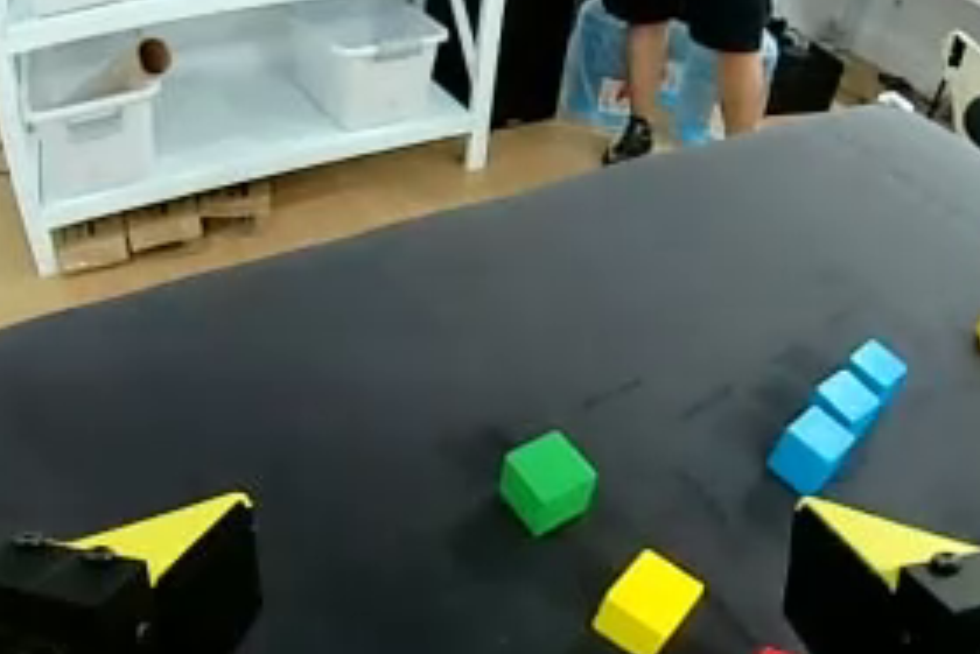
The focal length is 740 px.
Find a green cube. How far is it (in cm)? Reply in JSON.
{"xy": [544, 477], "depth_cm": 30.4}
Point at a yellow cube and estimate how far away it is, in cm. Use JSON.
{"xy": [652, 592], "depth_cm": 26.3}
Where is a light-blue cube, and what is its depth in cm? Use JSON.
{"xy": [817, 442], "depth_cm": 33.4}
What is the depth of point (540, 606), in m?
0.28
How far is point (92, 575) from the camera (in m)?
0.07
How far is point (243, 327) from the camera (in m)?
0.38
